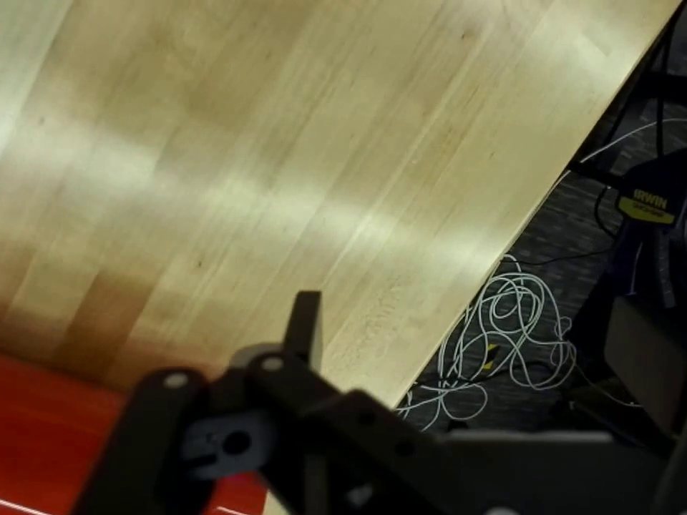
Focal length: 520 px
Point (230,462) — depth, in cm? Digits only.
11.3
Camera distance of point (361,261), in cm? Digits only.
29.9
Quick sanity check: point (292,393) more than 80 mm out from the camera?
Yes
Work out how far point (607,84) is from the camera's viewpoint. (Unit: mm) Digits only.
298
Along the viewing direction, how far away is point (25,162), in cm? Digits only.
22.4
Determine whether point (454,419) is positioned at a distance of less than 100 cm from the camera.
No
